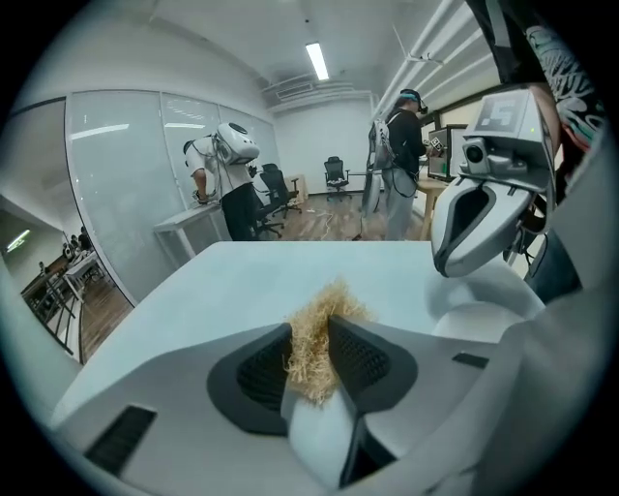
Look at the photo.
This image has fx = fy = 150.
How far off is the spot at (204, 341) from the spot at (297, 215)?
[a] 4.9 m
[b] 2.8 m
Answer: b
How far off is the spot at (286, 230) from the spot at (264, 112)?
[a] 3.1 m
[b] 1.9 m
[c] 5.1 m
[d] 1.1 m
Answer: a
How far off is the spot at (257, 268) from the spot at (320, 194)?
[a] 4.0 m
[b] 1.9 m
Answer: a
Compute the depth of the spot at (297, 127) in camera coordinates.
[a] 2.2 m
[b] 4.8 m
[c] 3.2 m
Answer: c
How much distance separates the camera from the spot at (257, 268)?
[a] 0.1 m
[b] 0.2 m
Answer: b
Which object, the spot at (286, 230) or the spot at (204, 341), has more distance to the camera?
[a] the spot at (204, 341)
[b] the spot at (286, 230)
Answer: b
